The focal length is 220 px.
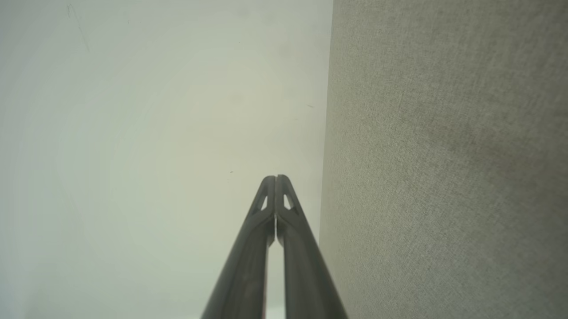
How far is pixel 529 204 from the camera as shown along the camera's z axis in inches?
4.02

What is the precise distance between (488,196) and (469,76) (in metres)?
0.070

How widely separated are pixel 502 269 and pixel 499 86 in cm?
10.1

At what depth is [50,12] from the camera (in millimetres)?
340

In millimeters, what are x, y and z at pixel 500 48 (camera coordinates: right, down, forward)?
(108, -64, 104)

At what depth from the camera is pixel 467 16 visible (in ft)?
0.389

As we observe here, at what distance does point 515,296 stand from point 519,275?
0.013 metres

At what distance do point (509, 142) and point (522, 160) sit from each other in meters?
0.011

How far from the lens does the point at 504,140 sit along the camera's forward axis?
0.110m

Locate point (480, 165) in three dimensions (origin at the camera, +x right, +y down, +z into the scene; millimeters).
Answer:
(114, -7, 124)

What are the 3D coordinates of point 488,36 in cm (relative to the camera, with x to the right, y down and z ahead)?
(10.7, -7.4, 10.8)

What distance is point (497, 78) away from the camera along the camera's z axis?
0.352ft

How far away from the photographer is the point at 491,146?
4.57 inches

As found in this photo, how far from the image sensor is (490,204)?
122 mm

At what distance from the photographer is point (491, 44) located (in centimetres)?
10.8

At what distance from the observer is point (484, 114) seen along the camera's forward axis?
0.117 meters
